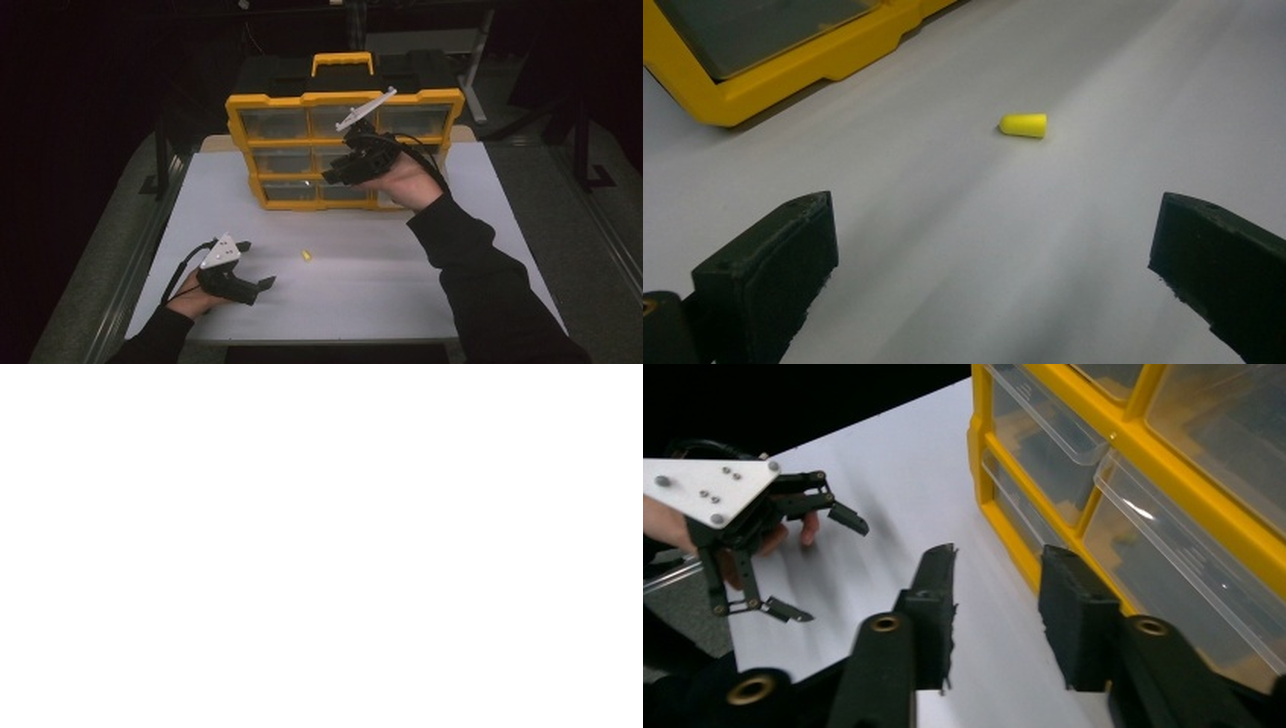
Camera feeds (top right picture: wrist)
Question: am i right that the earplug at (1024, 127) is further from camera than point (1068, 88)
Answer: No.

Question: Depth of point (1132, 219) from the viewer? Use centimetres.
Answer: About 15.3 cm from the camera.

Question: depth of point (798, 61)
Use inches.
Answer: Roughly 7.4 in.

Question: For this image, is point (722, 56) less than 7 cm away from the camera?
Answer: No.

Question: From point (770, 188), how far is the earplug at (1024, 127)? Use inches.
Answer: That's roughly 5.3 in.

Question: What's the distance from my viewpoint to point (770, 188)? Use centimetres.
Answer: About 16.6 cm.

